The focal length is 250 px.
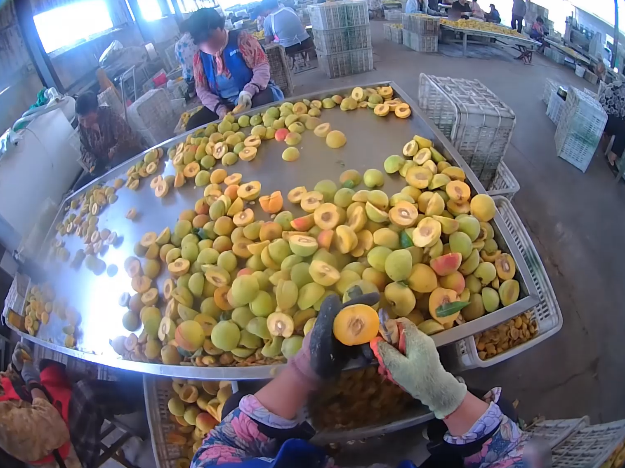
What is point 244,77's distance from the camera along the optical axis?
1110 mm

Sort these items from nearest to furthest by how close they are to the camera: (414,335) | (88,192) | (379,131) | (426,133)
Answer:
1. (414,335)
2. (426,133)
3. (379,131)
4. (88,192)

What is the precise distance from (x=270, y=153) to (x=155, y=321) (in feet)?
2.229

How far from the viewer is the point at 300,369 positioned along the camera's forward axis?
329 millimetres

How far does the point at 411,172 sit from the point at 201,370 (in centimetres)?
68.7

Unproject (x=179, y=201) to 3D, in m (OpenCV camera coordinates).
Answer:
(-0.507, -0.121, 0.863)

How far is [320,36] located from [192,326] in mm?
2580

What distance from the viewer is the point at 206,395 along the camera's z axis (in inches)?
23.86

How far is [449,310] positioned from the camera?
39.7 centimetres

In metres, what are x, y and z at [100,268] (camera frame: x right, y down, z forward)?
(-0.851, 0.140, 0.741)

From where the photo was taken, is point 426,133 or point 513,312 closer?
point 513,312

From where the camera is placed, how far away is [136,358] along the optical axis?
1.589 feet

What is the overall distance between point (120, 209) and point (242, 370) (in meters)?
0.977

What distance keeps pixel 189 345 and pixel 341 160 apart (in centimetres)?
66.0

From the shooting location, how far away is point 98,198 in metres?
0.958

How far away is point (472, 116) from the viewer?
0.644 meters

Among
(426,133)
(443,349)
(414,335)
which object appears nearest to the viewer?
(414,335)

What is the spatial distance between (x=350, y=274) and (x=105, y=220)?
113.9cm

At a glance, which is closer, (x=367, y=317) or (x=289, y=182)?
(x=367, y=317)

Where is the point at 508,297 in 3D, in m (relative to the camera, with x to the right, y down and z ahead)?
(0.413, 0.136, 0.403)

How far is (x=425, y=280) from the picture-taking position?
0.414 m

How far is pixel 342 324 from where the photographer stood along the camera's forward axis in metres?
0.339

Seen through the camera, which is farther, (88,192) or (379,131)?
(88,192)
